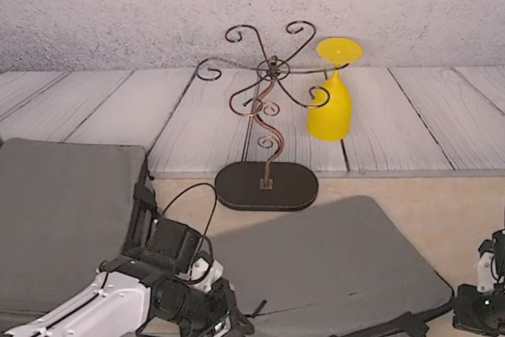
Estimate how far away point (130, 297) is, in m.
0.624
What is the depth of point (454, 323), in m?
0.865
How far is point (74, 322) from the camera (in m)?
0.551
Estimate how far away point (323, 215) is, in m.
1.149
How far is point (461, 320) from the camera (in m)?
0.854
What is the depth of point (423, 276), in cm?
103.2
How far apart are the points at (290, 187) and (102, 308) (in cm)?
67.1
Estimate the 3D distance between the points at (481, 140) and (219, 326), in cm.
74.3
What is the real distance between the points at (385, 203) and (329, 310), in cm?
34.6
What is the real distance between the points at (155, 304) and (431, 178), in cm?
77.1
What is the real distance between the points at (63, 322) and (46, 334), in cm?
2.5
